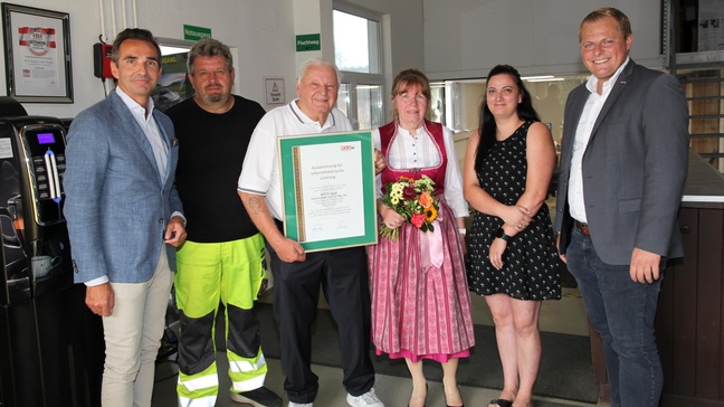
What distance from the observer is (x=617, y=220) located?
229 centimetres

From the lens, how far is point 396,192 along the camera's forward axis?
2766 millimetres

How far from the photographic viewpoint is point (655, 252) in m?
2.18

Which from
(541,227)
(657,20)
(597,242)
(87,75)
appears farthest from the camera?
(657,20)

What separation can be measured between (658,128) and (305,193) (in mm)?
1425

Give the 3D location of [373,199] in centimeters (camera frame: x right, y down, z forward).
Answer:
(5, -2, 288)

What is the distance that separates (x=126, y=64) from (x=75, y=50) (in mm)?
1483

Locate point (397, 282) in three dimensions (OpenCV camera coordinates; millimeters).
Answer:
(165, 369, 2951)

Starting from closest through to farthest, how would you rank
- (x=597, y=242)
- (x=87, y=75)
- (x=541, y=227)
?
(x=597, y=242), (x=541, y=227), (x=87, y=75)

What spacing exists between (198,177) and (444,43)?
6175 millimetres

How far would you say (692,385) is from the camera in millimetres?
2928

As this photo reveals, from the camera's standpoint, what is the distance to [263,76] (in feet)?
17.6

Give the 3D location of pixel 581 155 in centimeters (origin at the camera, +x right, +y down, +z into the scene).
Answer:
(85, -18, 244)

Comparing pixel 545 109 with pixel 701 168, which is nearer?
pixel 701 168

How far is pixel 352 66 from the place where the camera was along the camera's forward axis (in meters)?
7.02

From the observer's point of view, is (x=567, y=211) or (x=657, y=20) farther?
(x=657, y=20)

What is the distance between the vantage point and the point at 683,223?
285 centimetres

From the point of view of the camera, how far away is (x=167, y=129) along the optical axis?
2.74m

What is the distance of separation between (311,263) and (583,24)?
153 cm

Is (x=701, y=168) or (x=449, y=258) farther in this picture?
(x=701, y=168)

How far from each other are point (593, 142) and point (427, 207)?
2.44 feet

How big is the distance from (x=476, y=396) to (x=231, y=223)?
5.18 ft

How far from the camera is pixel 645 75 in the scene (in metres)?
2.28
